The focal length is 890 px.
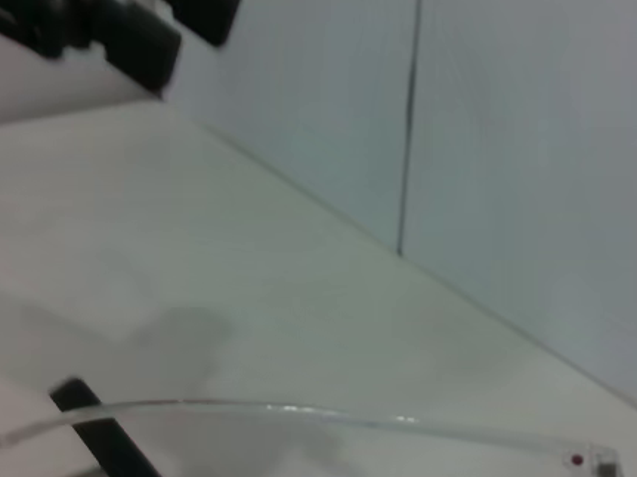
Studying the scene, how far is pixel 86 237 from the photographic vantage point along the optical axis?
2.404 feet

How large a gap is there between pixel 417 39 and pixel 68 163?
372mm

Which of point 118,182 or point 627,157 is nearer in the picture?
point 627,157

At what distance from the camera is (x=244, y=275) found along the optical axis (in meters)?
0.700

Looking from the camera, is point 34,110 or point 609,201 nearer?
point 609,201

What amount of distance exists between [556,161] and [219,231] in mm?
303

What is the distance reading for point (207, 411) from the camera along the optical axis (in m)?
0.560

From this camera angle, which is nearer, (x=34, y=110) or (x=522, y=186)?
(x=522, y=186)

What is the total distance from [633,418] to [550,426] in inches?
2.36

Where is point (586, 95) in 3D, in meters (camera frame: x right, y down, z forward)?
(0.161, -0.086, 0.541)

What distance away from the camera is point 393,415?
0.567 m

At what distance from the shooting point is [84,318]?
2.086ft

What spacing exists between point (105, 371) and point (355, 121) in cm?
28.5

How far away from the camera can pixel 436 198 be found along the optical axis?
2.218 feet

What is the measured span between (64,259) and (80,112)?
0.293 metres

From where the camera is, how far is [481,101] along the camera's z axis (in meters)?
0.611

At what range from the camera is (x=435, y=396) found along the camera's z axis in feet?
1.931

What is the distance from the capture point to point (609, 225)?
55.4cm

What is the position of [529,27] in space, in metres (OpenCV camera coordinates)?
(0.132, -0.131, 0.562)

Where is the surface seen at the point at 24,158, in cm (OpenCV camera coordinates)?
(-27.1, -7.3, 85.3)

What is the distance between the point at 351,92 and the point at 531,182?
0.622ft
